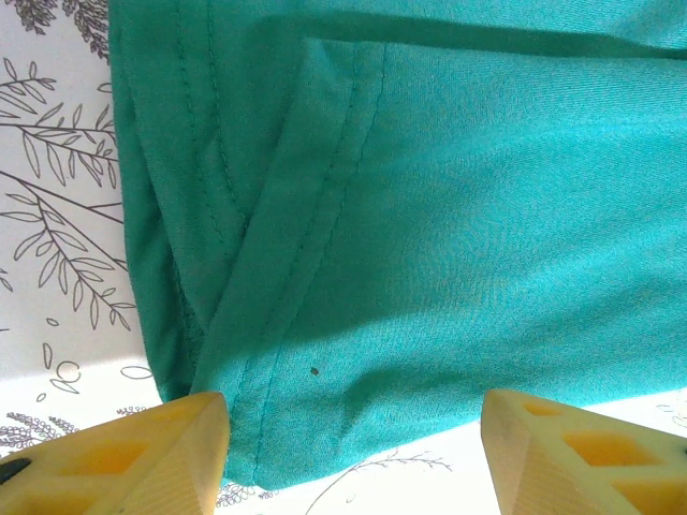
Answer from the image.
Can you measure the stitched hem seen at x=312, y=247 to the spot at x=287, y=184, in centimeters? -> 1.8 cm
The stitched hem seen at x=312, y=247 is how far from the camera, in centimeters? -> 11.1 cm
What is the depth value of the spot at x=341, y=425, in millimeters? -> 121 mm
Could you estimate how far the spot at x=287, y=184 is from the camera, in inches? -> 4.2 in
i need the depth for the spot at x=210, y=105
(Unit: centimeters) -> 10.1 cm
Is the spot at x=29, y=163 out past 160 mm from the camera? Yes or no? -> No
